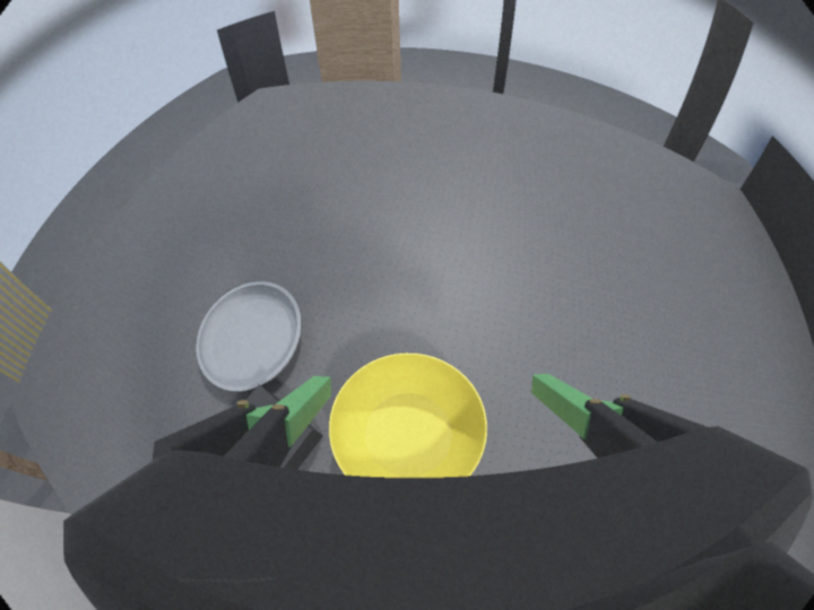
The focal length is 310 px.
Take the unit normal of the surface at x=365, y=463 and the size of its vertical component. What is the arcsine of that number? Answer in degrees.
about 43 deg
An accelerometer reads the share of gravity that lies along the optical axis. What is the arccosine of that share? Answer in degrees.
about 32 deg
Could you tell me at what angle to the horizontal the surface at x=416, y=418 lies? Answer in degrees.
about 0 deg
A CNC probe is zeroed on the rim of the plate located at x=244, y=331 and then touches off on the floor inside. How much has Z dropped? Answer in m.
about 0.013 m
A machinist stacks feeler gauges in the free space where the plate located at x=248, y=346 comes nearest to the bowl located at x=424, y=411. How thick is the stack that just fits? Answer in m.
about 0.076 m
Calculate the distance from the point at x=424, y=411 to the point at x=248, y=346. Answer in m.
about 0.199 m
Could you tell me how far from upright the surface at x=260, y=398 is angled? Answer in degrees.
about 89 deg
